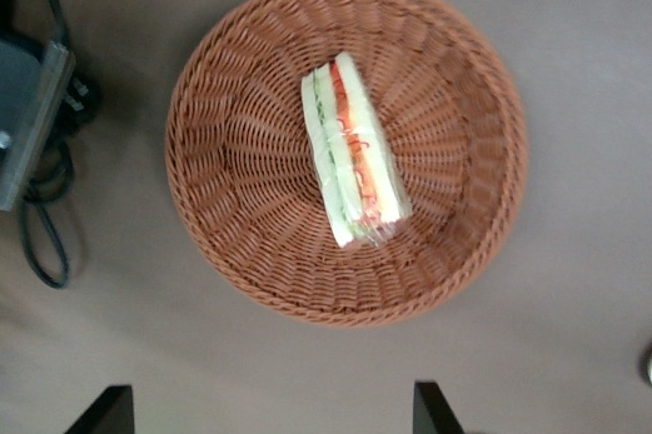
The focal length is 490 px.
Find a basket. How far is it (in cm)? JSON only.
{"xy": [238, 173], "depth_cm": 45.0}
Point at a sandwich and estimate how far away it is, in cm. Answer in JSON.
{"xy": [356, 151], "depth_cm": 34.6}
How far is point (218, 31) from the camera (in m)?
0.369
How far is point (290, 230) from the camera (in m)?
0.462
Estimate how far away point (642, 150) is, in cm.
42.2
